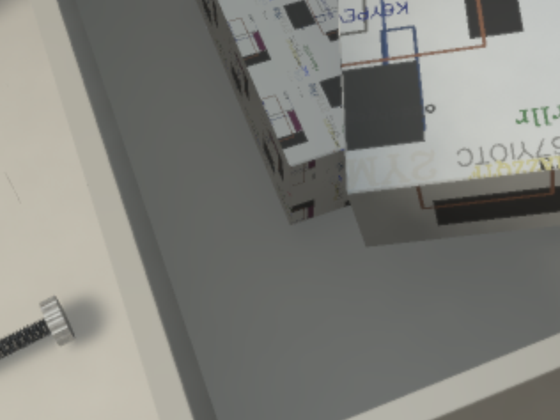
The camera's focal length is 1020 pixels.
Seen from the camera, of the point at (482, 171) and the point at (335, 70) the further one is the point at (335, 70).
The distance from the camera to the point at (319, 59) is 506 millimeters.
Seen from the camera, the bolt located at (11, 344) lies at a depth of 507 millimeters.
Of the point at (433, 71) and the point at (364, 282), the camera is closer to the point at (433, 71).
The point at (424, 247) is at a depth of 527 millimeters.
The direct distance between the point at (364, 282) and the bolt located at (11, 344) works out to 175 millimeters.
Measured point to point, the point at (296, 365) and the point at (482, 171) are 147 millimeters apart.
